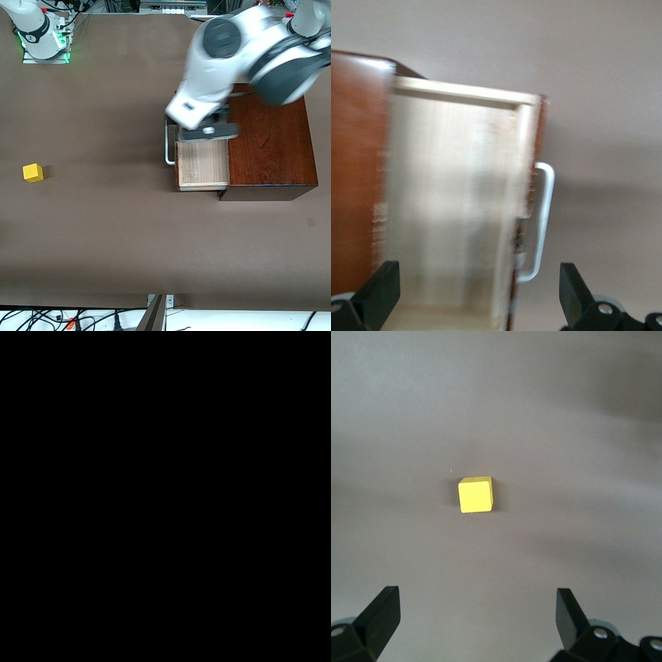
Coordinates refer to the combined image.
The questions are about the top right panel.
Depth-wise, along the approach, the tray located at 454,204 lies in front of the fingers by 8.3 in.
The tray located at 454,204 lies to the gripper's left.
